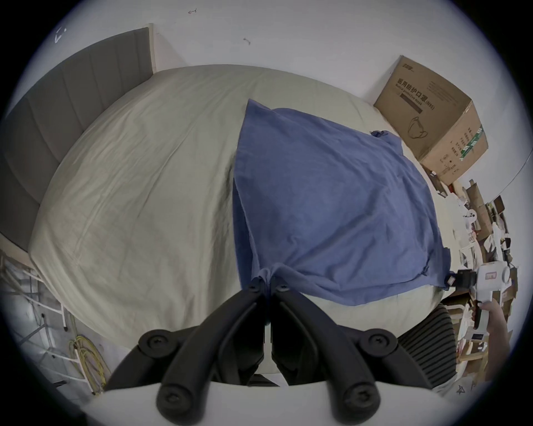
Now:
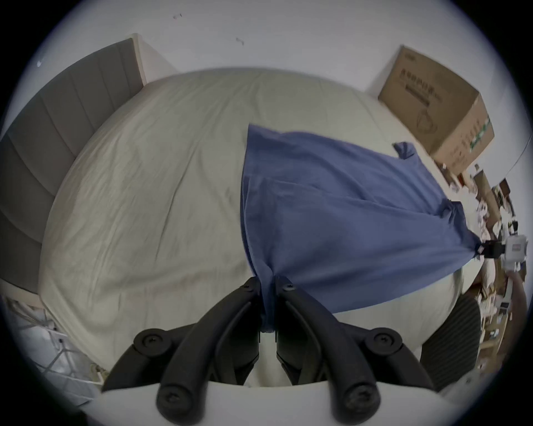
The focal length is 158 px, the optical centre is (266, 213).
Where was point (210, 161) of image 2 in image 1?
[205, 136]
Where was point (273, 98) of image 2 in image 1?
[269, 93]
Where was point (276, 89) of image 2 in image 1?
[274, 87]
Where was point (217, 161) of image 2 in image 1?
[211, 137]
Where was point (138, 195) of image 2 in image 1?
[139, 158]
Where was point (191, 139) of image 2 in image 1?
[192, 119]
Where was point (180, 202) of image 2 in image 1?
[174, 165]
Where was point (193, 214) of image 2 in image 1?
[184, 175]
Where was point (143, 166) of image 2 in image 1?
[147, 137]
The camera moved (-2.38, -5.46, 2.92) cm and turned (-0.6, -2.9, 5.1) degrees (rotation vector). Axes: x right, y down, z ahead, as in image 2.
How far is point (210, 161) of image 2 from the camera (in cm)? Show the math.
Same point in image 1: (205, 136)
Lens distortion: too large to triangulate
Depth by eye ≈ 24.9 cm
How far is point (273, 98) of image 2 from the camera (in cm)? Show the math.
Same point in image 1: (269, 93)
Lens distortion: too large to triangulate
Depth by eye ≈ 38.6 cm
